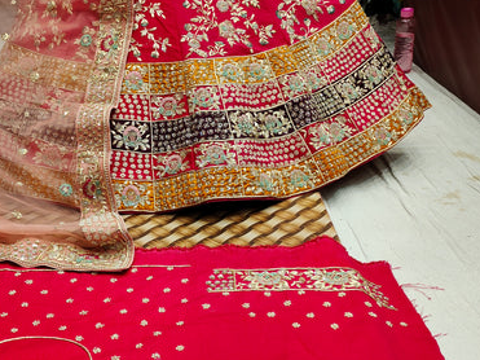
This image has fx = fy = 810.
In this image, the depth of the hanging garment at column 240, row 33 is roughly 1.87m.
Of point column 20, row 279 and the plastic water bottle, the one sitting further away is the plastic water bottle.
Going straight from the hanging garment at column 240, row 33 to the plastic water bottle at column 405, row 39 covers 0.96m.
